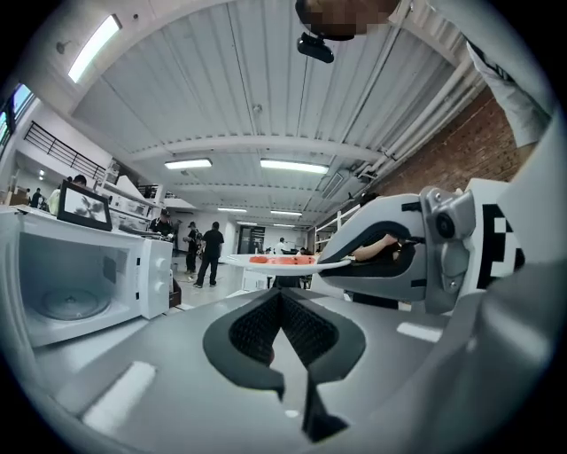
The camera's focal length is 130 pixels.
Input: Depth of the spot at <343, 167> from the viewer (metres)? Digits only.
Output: 2.437
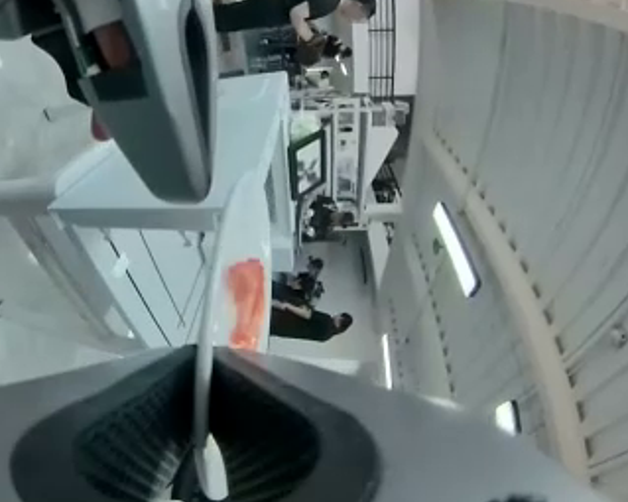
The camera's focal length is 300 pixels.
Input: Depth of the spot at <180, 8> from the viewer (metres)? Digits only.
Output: 0.077
